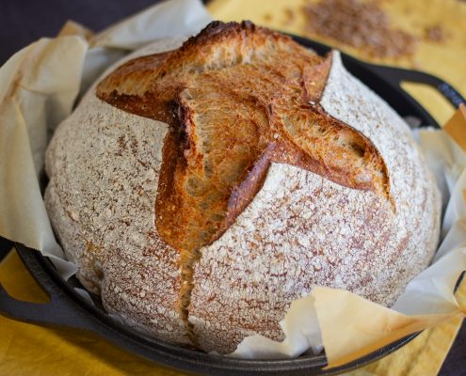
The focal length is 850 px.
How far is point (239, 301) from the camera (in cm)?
47.6
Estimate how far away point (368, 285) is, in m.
0.495
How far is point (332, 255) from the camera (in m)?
0.484
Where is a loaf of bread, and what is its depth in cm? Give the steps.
Location: (237, 188)
Edge pixels: (48, 188), (435, 188)
Size in pixels = 435 − 48 = 387 px
True size ≈ 22.5 cm
Distance from the camera = focal length × true size ÷ size in pixels = 850 × 22.5 ÷ 387 = 49.4 cm
